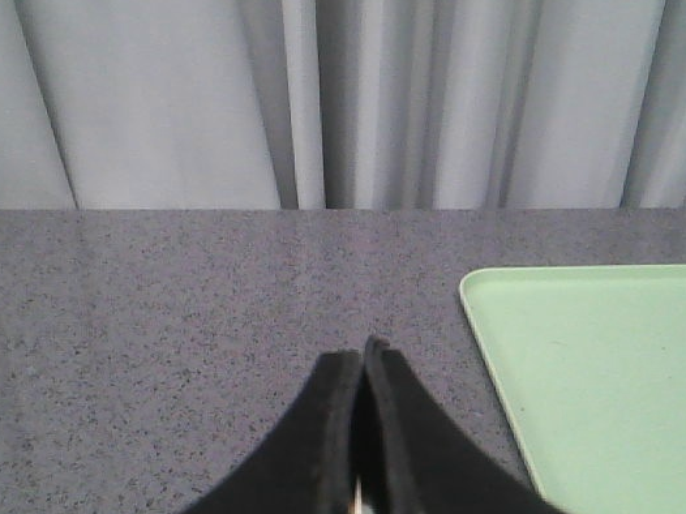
- ok so the surface at <513, 261> and the surface at <398, 149>, which one is further away from the camera in this shot
Answer in a sentence.
- Of the surface at <513, 261> and the surface at <398, 149>, the more remote from the camera is the surface at <398, 149>.
- When you look at this picture and think about how far things are from the camera, which would you say is nearer, the surface at <333, 424> or the surface at <431, 191>? Answer in a sentence.
- The nearer to the camera, of the surface at <333, 424> and the surface at <431, 191>, is the surface at <333, 424>.
- The surface at <386, 45> or the surface at <360, 487>: which one is farther away from the camera? Answer in a sentence.
- Measured from the camera, the farther of the surface at <386, 45> and the surface at <360, 487> is the surface at <386, 45>.
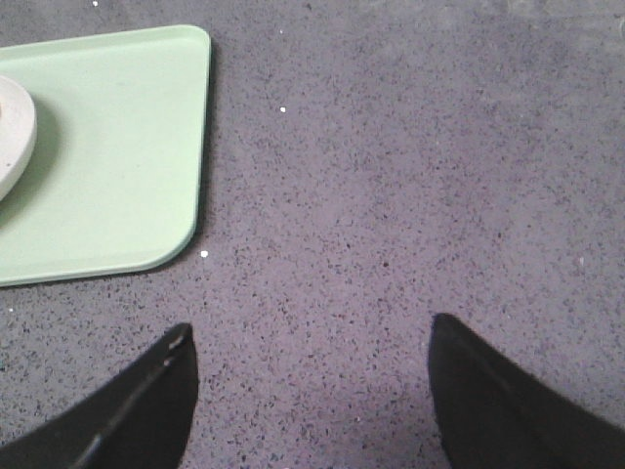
- ok so the surface at <156, 72> and the surface at <302, 323>, which one is further away from the camera in this shot
Answer in a sentence.
- Of the surface at <156, 72> and the surface at <302, 323>, the more remote from the camera is the surface at <156, 72>.
- When you look at this picture and think about how far things are from the camera, which would you say is nearer, the surface at <340, 85> or the surface at <594, 248>? Answer in a sentence.
- The nearer to the camera, of the surface at <340, 85> and the surface at <594, 248>, is the surface at <594, 248>.
- The surface at <520, 97> or the surface at <606, 308>: which one is farther away from the camera? Answer in a sentence.
- Measured from the camera, the farther of the surface at <520, 97> and the surface at <606, 308> is the surface at <520, 97>.
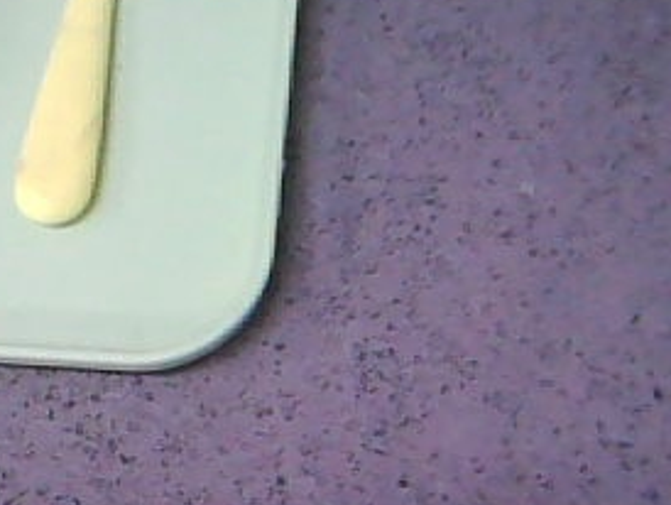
- ok so the surface at <363, 45> and the surface at <532, 422>, which one is further away from the camera in this shot
Answer in a sentence.
- Of the surface at <363, 45> and the surface at <532, 422>, the more remote from the camera is the surface at <363, 45>.
